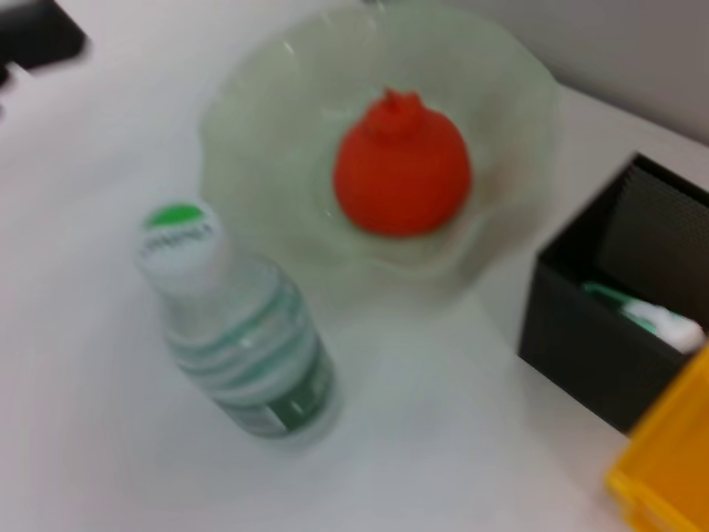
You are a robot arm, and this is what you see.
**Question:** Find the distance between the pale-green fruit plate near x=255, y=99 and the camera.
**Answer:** 17.9 inches

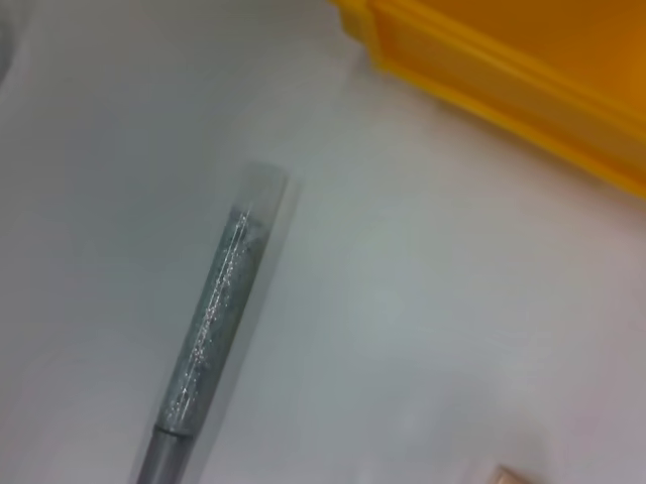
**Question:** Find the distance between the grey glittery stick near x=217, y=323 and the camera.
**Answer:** 8.5 inches

